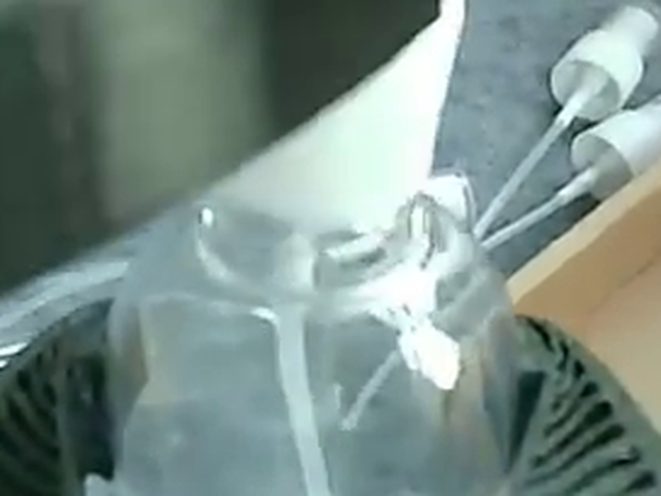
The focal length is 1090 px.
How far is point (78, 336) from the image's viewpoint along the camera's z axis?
4.41 inches

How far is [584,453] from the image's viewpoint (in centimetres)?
9.8

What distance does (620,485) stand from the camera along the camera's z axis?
93mm

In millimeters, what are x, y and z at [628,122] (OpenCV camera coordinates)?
(82, -34, 300)

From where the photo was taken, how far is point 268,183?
0.092 m

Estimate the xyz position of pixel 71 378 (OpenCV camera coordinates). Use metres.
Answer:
(-0.025, 0.012, 0.108)

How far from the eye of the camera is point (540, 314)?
0.257 m

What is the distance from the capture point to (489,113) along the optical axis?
32.6cm

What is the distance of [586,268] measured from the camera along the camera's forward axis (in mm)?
260

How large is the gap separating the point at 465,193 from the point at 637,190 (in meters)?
0.054

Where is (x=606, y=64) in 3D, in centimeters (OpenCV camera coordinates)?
(7.9, -5.2, 30.9)

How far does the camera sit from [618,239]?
0.263 metres

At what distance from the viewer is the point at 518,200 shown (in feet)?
1.010
